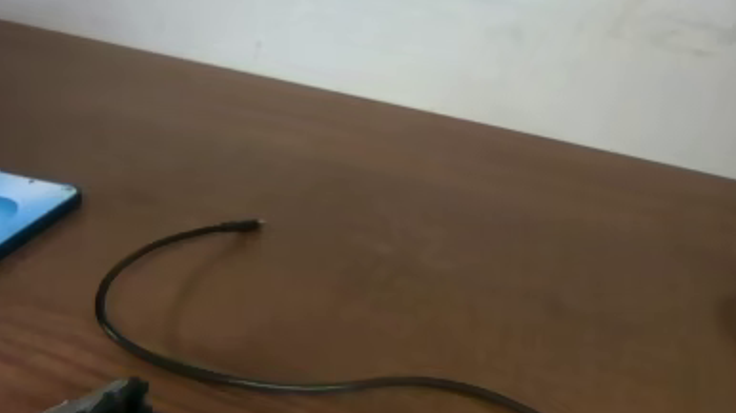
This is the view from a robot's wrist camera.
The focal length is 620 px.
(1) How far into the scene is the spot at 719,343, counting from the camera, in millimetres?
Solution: ~361 mm
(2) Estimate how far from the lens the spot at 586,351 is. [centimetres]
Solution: ~35 cm
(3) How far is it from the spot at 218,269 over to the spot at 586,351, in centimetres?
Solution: ~23 cm
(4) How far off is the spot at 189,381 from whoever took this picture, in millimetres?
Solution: ~321 mm
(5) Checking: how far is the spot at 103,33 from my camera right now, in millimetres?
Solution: ~733 mm
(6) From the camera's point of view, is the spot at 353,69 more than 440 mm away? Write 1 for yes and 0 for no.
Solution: 1
